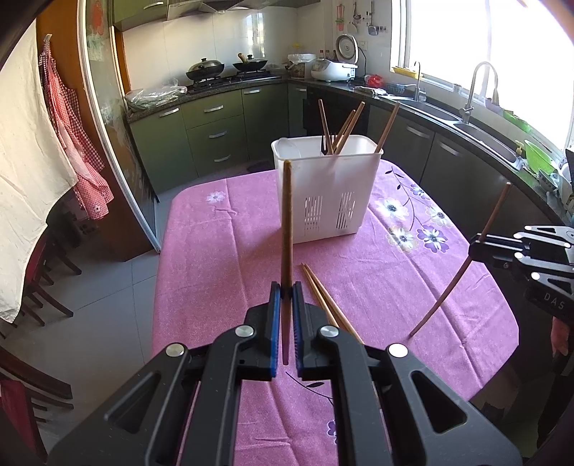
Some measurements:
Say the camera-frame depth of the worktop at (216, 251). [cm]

The depth of the worktop at (216, 251) is 36.0cm.

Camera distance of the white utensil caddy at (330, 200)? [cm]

The z-distance from the camera to the white utensil caddy at (330, 200) is 30.4cm.

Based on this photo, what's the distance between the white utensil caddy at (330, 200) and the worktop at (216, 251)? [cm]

A straight line from the white utensil caddy at (330, 200) to the worktop at (216, 251) would be 20.4cm long.

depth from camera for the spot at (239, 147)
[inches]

The z-distance from the camera to the spot at (239, 147) is 68.5in.

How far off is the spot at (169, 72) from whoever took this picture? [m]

The z-distance from the camera to the spot at (169, 72) is 1.362m.

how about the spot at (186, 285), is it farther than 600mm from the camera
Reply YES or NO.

NO

